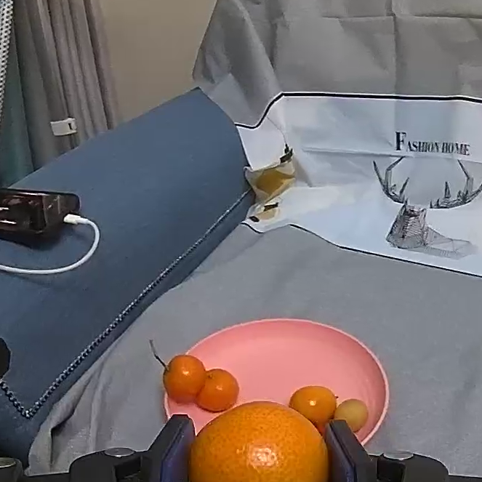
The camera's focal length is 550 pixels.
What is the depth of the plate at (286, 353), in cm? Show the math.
Physical size ≈ 18.9 cm
Edge pixels: (203, 338), (388, 398)
Size in pixels = √((388 − 203)² + (398 − 338)²) = 194 px
Distance from the camera = focal length × physical size / size in pixels = 550 × 18.9 / 194 = 53.6 cm
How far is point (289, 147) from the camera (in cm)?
80.0
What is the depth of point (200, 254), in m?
0.71
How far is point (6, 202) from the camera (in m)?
0.50
